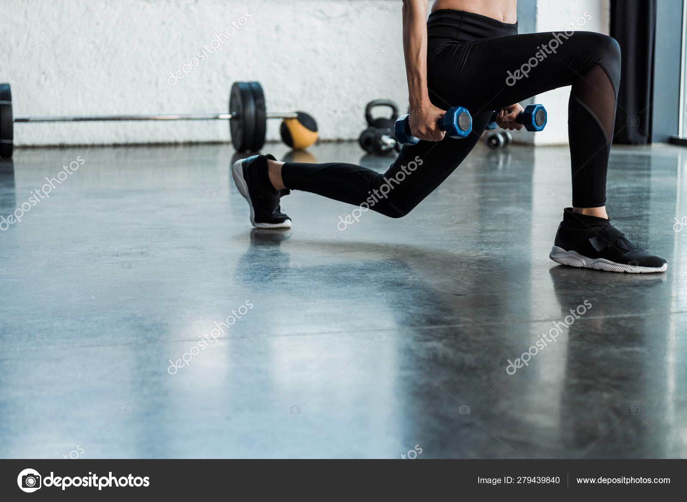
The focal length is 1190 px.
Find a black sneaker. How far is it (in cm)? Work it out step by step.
Location: (600, 246)
Opposite edges: (557, 232), (666, 268)
Size in the image = sqrt((666 - 557)^2 + (268 - 232)^2) = 115 px
Real size: about 27.2 cm
Depth = focal length * real size / size in the image = 1190 * 27.2 / 115 = 281.5 cm
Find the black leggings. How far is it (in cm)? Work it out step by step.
Location: (482, 92)
Opposite edges: (293, 188), (620, 56)
Size in the image = sqrt((620 - 293)^2 + (188 - 56)^2) = 353 px
Real size: about 83.4 cm
Depth = focal length * real size / size in the image = 1190 * 83.4 / 353 = 281.2 cm
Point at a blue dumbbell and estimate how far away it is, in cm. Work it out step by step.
Location: (446, 123)
Opposite edges: (394, 133), (471, 120)
Size in the image = sqrt((471 - 394)^2 + (133 - 120)^2) = 78 px
Real size: about 17.6 cm
Depth = focal length * real size / size in the image = 1190 * 17.6 / 78 = 268.5 cm
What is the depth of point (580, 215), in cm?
286.7
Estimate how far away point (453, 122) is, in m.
2.680
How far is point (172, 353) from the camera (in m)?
2.426
